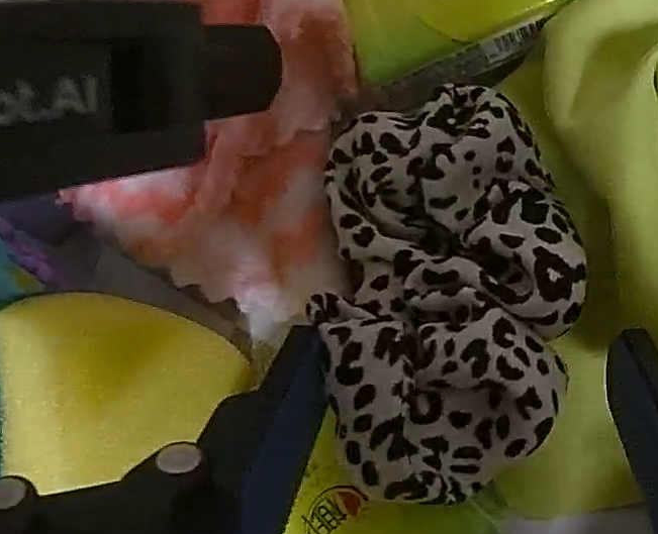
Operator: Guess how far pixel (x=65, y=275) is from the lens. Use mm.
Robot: Close to 176 millimeters.
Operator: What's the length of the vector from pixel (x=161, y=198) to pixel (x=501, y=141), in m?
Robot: Estimated: 0.086 meters.
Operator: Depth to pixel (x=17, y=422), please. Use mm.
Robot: Estimated at 120 millimeters.
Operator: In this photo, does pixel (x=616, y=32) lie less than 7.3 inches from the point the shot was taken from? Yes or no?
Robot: yes
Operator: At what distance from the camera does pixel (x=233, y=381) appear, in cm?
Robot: Approximately 16.0 centimeters.
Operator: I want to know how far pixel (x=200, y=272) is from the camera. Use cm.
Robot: I'd estimate 17.4 centimeters.
